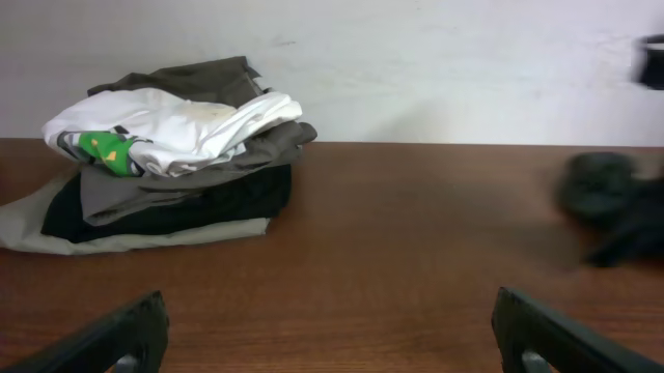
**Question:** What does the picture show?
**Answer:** A stack of folded clothes sits on a brown wooden surface against a pale wall, with blurry dark objects at the right and two dark gripper fingers at the bottom.

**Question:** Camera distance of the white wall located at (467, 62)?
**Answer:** About 0.567 m.

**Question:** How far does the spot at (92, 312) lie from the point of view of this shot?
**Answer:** About 0.288 m.

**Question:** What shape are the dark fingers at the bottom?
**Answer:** Angular and tapered

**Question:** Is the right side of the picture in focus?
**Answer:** No, the dark objects there are blurry

